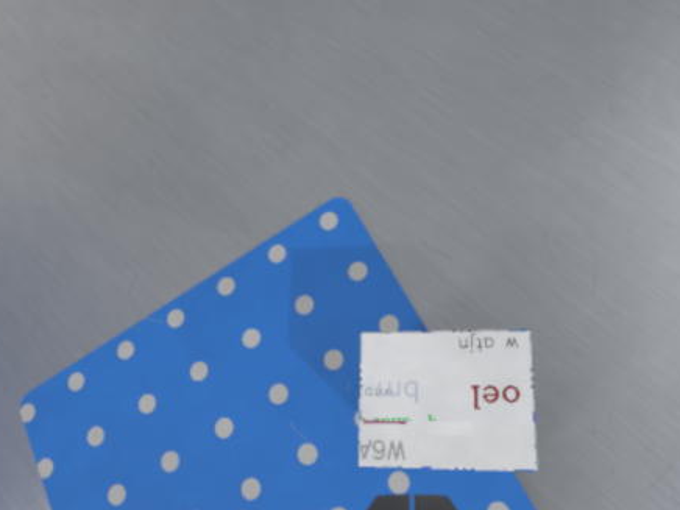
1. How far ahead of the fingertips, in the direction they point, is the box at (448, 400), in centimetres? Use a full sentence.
Moving straight along its axis, the tool tip reaches the level of the box at (448, 400) after 8.0 centimetres.
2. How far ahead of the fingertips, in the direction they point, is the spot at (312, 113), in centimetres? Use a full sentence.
Moving straight along its axis, the tool tip reaches the level of the spot at (312, 113) after 22.6 centimetres.
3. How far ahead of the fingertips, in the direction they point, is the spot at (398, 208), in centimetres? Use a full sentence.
Moving straight along its axis, the tool tip reaches the level of the spot at (398, 208) after 19.4 centimetres.
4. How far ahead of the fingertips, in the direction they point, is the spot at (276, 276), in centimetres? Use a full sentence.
Moving straight along its axis, the tool tip reaches the level of the spot at (276, 276) after 19.3 centimetres.
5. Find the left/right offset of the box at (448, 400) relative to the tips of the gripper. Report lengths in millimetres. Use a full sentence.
Relative to the jaws, the side-to-side position of the box at (448, 400) is 16 millimetres right.
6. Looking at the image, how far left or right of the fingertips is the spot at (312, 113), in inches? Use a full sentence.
To be in line with the spot at (312, 113), the fingertips should slide 2.7 inches left.
